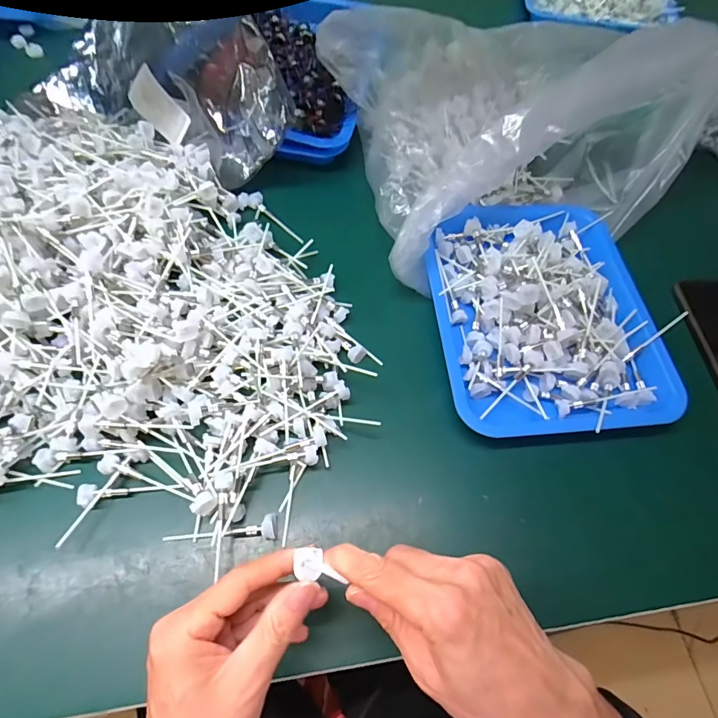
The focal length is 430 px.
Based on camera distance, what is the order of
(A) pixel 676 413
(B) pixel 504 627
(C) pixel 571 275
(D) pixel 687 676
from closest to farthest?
1. (B) pixel 504 627
2. (A) pixel 676 413
3. (C) pixel 571 275
4. (D) pixel 687 676

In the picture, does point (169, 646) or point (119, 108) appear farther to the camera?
point (119, 108)

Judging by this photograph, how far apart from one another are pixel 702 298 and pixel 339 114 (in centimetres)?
53.2

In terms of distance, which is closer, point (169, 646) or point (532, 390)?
point (169, 646)

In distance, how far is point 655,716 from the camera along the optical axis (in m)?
0.918

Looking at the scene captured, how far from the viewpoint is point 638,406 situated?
1.368 feet

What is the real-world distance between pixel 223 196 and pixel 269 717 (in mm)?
596

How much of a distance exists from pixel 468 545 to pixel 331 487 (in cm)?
12.6

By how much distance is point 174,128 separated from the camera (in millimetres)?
560

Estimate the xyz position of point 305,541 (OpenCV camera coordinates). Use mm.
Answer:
(-43, 149, 341)

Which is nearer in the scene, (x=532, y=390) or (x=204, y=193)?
(x=532, y=390)

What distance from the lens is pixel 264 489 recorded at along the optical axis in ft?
1.226

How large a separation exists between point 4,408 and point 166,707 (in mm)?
305

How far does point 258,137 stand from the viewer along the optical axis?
520 mm

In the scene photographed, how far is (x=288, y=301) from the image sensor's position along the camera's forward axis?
1.471 ft

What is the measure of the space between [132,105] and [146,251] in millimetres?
250

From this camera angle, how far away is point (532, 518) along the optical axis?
36.0cm

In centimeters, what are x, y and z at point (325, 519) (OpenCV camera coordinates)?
(-2.8, 13.5, 35.4)

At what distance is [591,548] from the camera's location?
359 millimetres

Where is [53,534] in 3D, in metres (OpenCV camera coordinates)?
(-0.241, 0.140, 0.341)

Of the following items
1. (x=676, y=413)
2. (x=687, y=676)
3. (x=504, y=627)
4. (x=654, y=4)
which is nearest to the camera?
(x=504, y=627)

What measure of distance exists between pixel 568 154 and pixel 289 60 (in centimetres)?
40.3

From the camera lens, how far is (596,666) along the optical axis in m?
0.957
